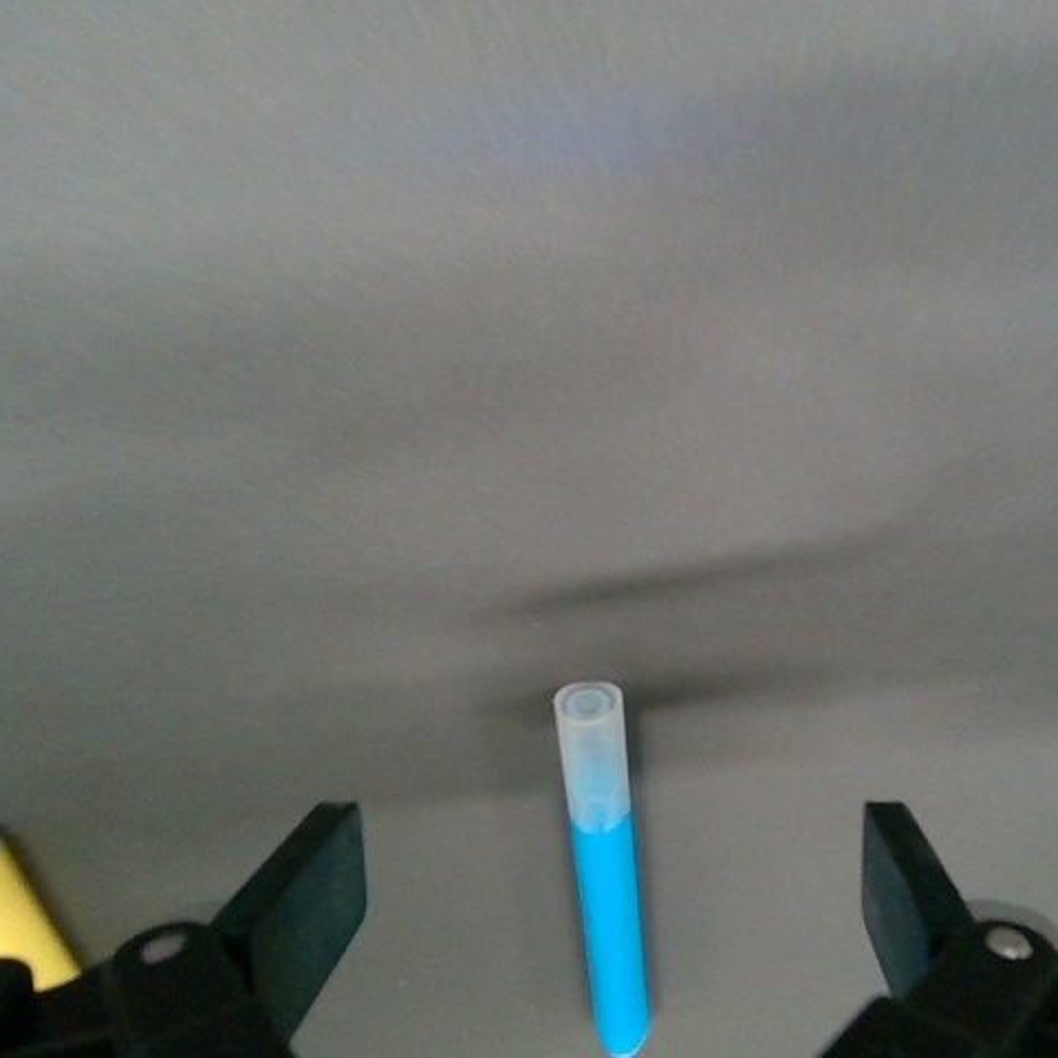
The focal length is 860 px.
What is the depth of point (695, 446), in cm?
17.2
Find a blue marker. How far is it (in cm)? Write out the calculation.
Pixel: (589, 706)
Edges: (577, 873), (634, 866)
Apparent size = √((634 − 577)² + (873 − 866)²) = 57 px
True size ≈ 1.4 cm
Distance from the camera = focal length × true size ÷ apparent size = 860 × 1.4 ÷ 57 = 21.1 cm
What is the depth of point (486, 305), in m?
0.157
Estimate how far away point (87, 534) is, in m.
0.177
